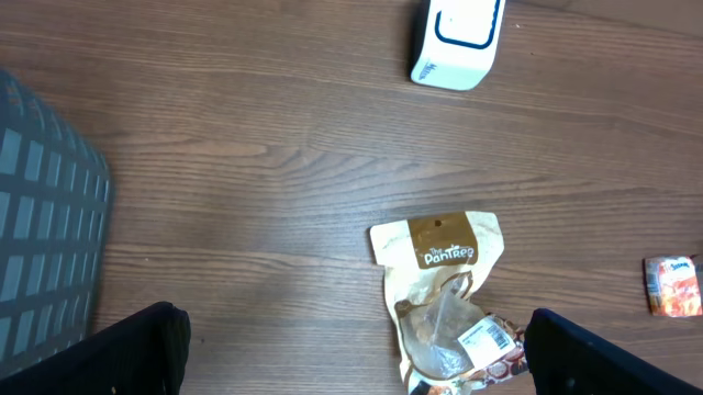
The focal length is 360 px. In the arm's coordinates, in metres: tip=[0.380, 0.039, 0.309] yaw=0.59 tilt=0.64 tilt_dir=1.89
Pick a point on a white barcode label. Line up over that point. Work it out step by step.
White barcode label: at (487, 341)
Going straight down, the gripper lands at: (296, 272)
Offset right in the picture ~ 0.195 m
Offset up in the picture ~ -0.068 m
Picture right, in the arm's axes = (cos(yaw), sin(yaw)) = (cos(0.59), sin(0.59)) = (0.831, 0.556)
Picture up, in the arm's axes = (-sin(yaw), cos(yaw)) = (-0.556, 0.831)
Move = offset right * picture right + offset up * picture up = 0.195 * (0.831, 0.556) + (-0.068) * (-0.556, 0.831) = (0.200, 0.052) m
Goal = tip + move = (0.380, 0.039) + (0.200, 0.052) = (0.580, 0.091) m
Distance to move = sqrt(0.200**2 + 0.052**2) = 0.207 m
Lined up already (within 0.02 m)? 0.207 >= 0.02, so no
